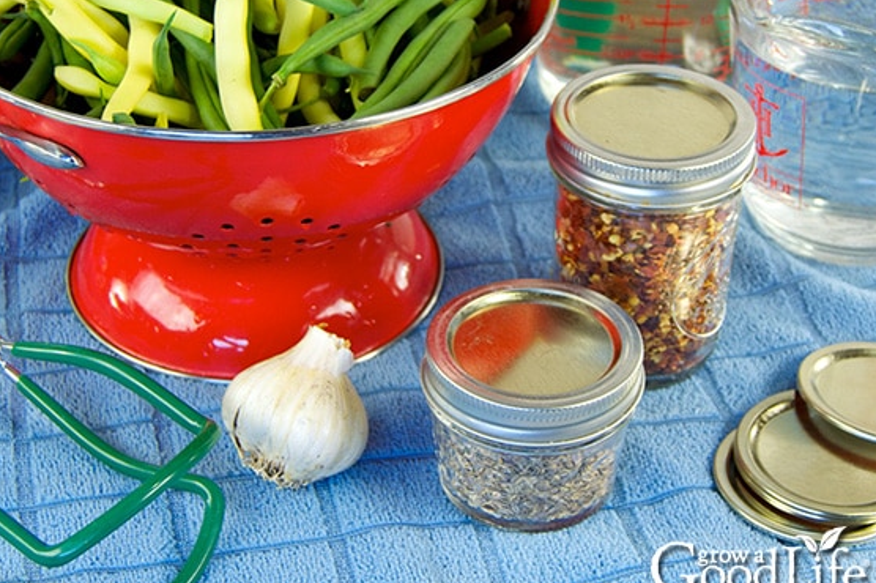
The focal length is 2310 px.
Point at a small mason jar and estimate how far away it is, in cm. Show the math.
Location: (651, 199)
Edges: (635, 66), (673, 378)
Size in the image = sqrt((673 - 635)^2 + (378 - 66)^2) = 314 px
Physical size ≈ 11.3 cm
Distance from the camera = focal length * physical size / size in the image = 2310 * 11.3 / 314 = 83.1 cm
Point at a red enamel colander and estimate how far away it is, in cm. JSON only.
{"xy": [240, 196], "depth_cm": 78.3}
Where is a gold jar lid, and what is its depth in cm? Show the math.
Location: (533, 363)
Edges: (424, 358), (643, 369)
Size in the image = sqrt((643 - 424)^2 + (369 - 358)^2) = 219 px
Physical size ≈ 7.3 cm
Distance from the camera = focal length * physical size / size in the image = 2310 * 7.3 / 219 = 77.0 cm
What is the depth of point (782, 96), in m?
0.902
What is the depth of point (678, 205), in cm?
80.8
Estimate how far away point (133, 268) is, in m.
0.865
